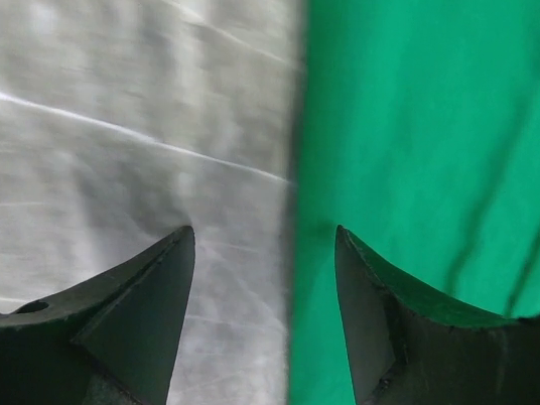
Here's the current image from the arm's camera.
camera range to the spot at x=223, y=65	121 mm.
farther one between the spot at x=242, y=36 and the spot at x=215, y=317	The spot at x=215, y=317.
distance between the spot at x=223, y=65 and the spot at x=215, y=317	113 mm.
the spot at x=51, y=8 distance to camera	101 mm.
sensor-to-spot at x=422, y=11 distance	127 mm.
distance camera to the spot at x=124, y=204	137 mm.
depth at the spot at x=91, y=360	70 mm.
